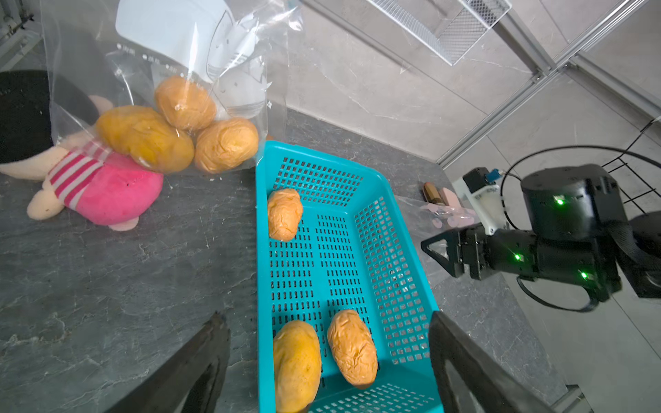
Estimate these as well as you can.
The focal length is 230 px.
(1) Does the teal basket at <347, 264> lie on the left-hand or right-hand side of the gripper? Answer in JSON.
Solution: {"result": "right"}
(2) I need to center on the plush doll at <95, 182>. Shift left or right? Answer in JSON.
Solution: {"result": "left"}
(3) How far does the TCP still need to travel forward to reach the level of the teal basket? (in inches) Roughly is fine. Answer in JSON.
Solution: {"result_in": 10}
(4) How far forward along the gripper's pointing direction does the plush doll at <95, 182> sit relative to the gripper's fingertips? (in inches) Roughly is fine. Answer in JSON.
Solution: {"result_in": 6}
